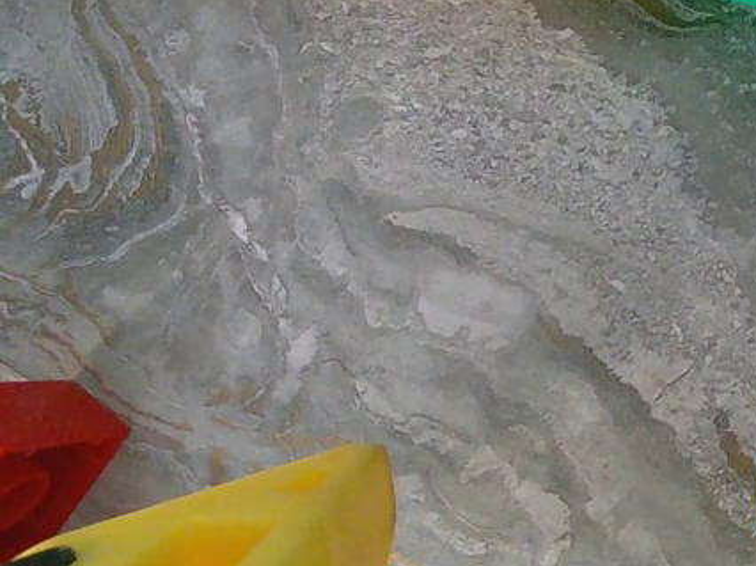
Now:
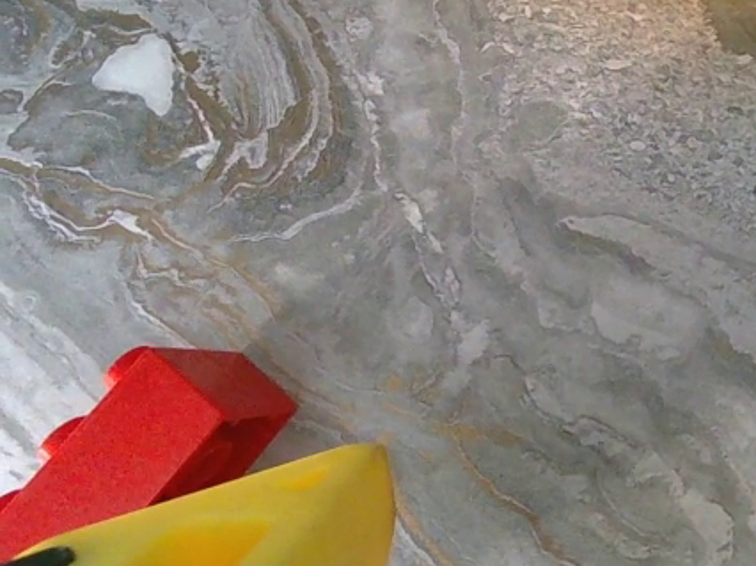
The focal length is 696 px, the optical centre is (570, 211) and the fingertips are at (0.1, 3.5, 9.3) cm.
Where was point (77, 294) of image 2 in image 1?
out of view
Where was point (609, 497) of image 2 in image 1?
[443, 495]
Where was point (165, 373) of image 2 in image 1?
out of view
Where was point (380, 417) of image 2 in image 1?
[213, 433]
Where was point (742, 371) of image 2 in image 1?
[574, 355]
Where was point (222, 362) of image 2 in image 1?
[52, 392]
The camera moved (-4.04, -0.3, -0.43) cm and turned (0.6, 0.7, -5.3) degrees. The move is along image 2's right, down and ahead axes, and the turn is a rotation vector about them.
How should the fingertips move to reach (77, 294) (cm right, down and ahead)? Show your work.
In image 1: out of view, so can't triangulate
Depth by eye ≈ 15.5 cm
Right of the camera = (x − centre x) × depth / focal length = (77 − 570) × 15.5 / 696 = -11.0 cm
Down from the camera = (y − centre y) × depth / focal length = (294 − 211) × 15.5 / 696 = 1.8 cm
From the fingertips = (right, down, depth) − fingertips = (-11.0, 1.8, 15.5) − (0.1, 3.5, 9.3) = (-11.1, -1.7, 6.2) cm
Would closing now pinch that exact spot? no
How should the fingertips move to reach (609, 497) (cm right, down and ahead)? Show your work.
In image 1: (443, 495)
Lens distortion: small
Corrected for the turn = (443, 495) rotated by (-0.6, -0.7, 5.3) degrees = (407, 491)
Shift in x = 407 − 609 = -202 px
Pixels from centre = 407 − 570 = -163 px
Depth = (focal length × move right − pixels from centre × move ahead) / shift = (696 × (-4.04) − (-163) × (-0.43)) / (-202) = (-2811.84 − 70.09) / (-202) = -2881.93 / (-202) = 14.3 cm
Right of the camera = (x − centre x) × depth / focal length = (609 − 570) × 14.3 / 696 = 0.8 cm
Down from the camera = (y − centre y) × depth / focal length = (497 − 211) × 14.3 / 696 = 5.9 cm
From the fingertips = (right, down, depth) − fingertips = (0.8, 5.9, 14.3) − (0.1, 3.5, 9.3) = (0.7, 2.4, 5.0) cm
Would closing now pinch that exact spot? no
